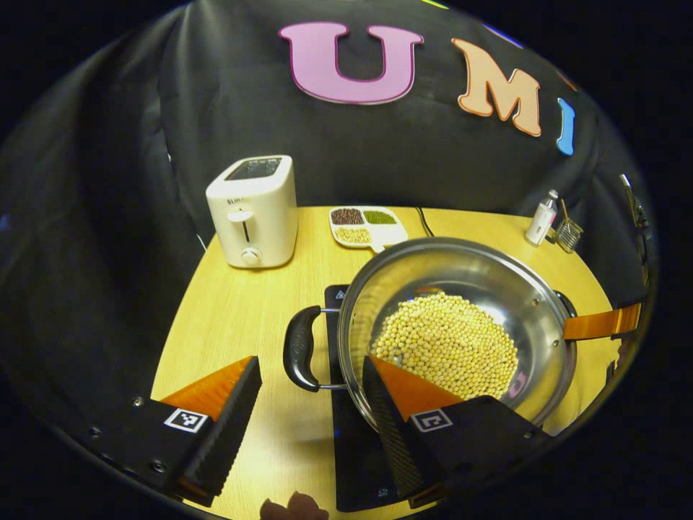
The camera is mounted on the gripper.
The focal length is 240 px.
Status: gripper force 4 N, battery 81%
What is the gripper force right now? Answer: The gripper force is 4 N.
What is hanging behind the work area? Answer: A black cloth backdrop with colourful letters on it hangs behind the work area.
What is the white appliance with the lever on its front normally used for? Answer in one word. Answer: Toasting
How far does the camera sit from pixel (314,435)? [cm] Answer: Approximately 17.5 centimetres
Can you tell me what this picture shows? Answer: A gripper reaches over a wooden table holding a metal pan of pale yellow beans, a white toaster and a small divided dish, with colourful letters on a black backdrop behind.
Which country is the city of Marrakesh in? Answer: Morocco
